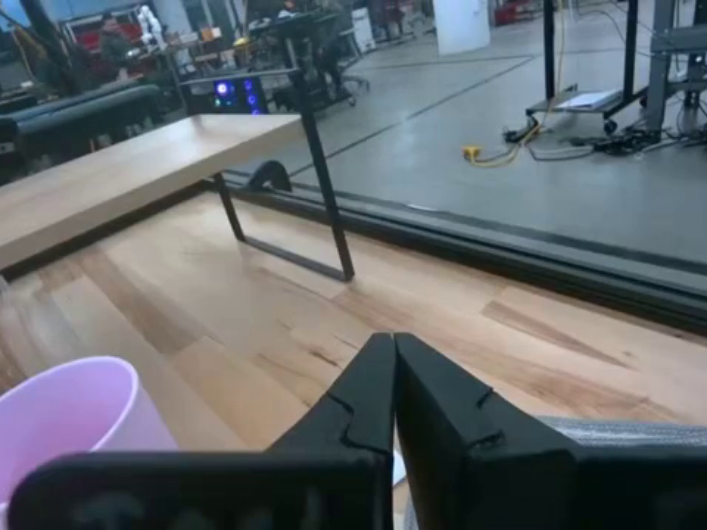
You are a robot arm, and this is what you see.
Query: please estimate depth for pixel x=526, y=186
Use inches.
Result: 81.6 inches
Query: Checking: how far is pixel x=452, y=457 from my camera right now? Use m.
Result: 0.066 metres
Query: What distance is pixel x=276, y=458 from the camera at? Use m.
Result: 0.035 metres
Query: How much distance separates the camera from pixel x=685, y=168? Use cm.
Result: 188.8 centimetres
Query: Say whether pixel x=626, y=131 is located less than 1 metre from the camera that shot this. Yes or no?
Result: no
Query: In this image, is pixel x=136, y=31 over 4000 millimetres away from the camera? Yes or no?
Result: no
